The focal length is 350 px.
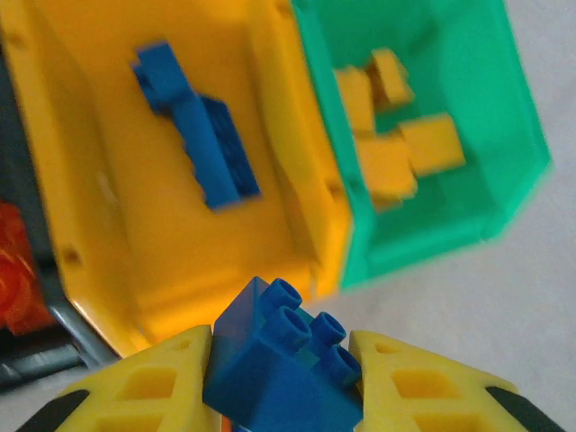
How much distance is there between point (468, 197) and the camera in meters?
0.24

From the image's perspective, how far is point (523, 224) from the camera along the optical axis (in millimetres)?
274

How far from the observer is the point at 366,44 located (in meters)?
0.26

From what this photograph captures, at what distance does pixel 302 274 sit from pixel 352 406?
12.0cm

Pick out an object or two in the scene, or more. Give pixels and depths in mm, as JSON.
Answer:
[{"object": "blue lego", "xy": [271, 378], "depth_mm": 70}, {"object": "yellow container", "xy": [161, 260], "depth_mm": 213}, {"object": "green container", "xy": [486, 180], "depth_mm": 220}]

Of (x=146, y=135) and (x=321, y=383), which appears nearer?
(x=321, y=383)

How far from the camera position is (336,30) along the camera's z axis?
0.24 meters

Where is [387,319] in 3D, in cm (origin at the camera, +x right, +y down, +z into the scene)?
(7.3, 7.1, 24.6)

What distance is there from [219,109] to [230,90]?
0.03 meters

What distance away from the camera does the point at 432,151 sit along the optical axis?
0.732 ft

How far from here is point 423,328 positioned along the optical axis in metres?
0.25

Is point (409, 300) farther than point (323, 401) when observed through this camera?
Yes

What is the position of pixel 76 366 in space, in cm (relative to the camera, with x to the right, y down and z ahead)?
(-10.4, 7.5, 17.6)

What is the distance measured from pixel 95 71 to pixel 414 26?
0.695ft

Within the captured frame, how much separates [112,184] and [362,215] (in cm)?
14.2

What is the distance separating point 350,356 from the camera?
2.94 inches

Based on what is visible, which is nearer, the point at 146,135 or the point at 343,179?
the point at 343,179

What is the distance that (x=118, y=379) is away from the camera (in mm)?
66
